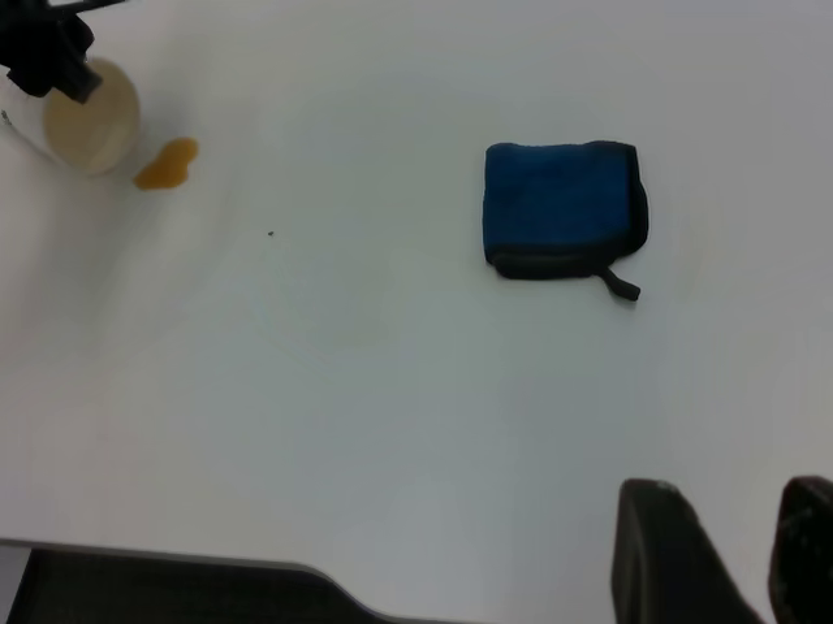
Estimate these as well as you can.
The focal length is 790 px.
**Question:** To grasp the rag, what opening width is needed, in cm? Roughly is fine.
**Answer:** 12

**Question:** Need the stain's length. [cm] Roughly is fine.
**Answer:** 6

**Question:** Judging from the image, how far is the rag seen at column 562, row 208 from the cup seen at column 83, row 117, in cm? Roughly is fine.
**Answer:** 36

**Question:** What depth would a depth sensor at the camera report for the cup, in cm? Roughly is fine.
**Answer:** 60

